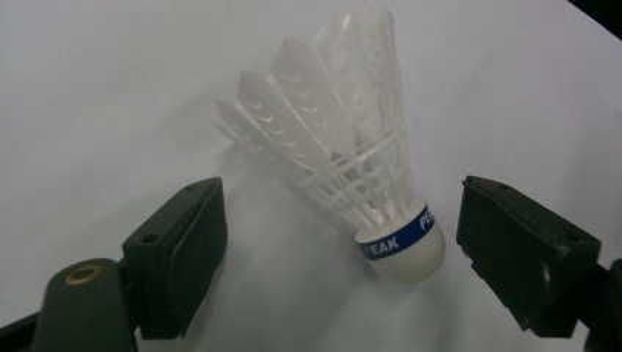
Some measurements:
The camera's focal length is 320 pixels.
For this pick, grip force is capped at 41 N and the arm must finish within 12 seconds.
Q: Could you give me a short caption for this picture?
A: A white shuttlecock with a blue band lies on a pale surface between two dark gripper fingers.
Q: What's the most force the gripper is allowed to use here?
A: 41 N
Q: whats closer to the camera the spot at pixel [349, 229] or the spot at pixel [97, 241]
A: The spot at pixel [97, 241].
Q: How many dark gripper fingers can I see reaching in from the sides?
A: There are two gripper fingers, one on each side.
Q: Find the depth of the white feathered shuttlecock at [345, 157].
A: About 3.3 inches.
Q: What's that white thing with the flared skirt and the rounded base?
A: a shuttlecock
